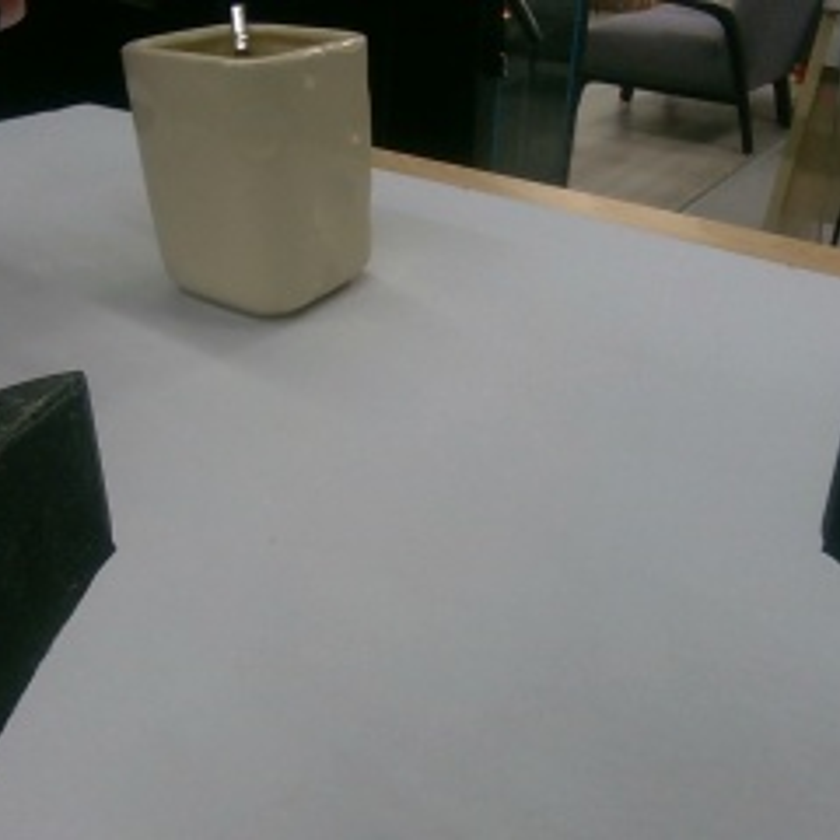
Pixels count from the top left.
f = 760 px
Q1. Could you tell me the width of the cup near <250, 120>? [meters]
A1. Looks like 0.096m.

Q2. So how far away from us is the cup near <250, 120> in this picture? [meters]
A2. About 0.287m from the camera.

